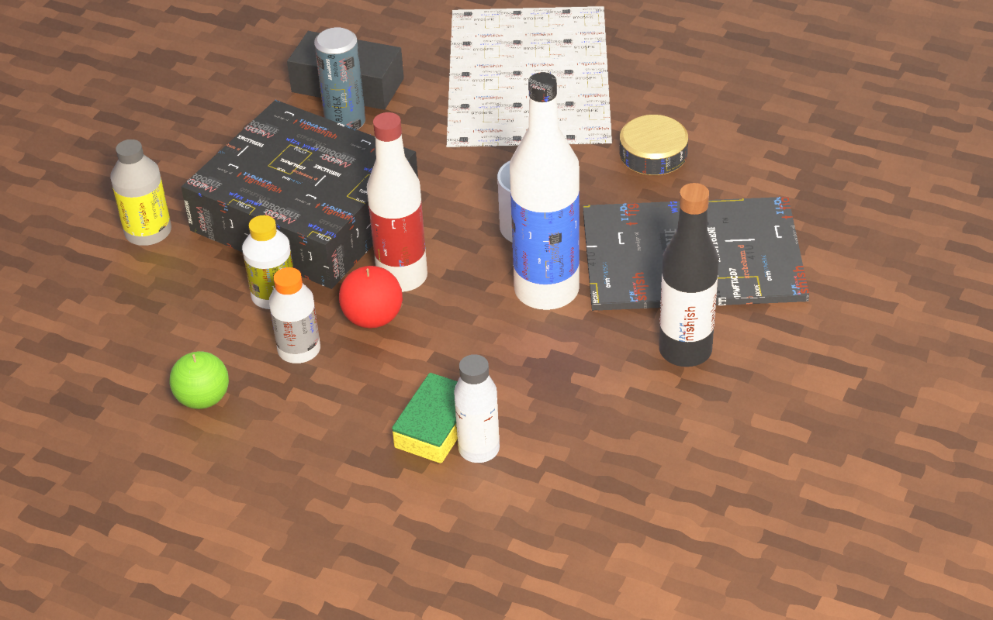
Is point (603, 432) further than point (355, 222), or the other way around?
point (355, 222)

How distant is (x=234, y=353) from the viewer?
2.027 m

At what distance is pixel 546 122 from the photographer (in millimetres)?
1894

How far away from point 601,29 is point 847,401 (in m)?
0.731

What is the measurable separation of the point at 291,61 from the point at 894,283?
825 mm

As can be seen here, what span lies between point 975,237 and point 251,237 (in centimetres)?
85.1

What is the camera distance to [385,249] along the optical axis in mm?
2045

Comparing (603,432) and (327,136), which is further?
(327,136)

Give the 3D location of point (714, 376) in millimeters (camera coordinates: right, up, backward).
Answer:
(241, -73, -1976)

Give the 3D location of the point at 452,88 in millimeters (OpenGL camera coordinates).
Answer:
(-58, 292, -2358)

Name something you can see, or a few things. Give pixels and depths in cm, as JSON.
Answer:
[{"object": "book", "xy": [736, 235], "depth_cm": 212.0}]

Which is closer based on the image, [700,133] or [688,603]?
[688,603]

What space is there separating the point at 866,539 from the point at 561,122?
0.741 m

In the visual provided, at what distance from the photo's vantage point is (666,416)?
193.6cm

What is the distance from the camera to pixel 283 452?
191.9 cm

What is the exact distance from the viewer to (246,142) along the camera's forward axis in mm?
2179

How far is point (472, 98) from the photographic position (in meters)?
2.341

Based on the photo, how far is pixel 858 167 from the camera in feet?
7.274
